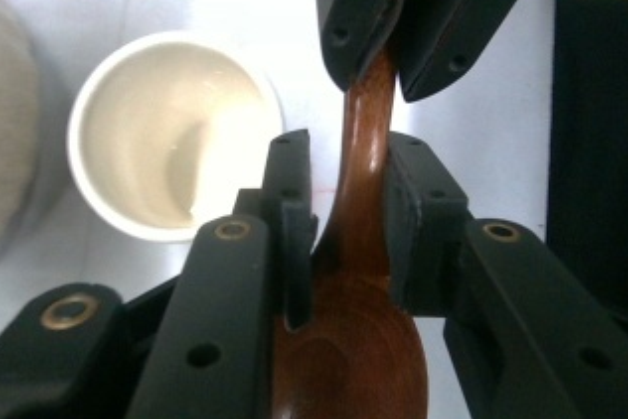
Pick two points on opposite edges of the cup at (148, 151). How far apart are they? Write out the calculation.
Actual span ≈ 6.1 cm
Edges: (90, 202), (249, 64)
Span in the image = √((249 − 90)² + (202 − 64)²) = 211 px
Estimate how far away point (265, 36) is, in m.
0.202
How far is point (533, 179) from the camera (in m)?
0.192
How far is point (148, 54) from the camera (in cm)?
13.1
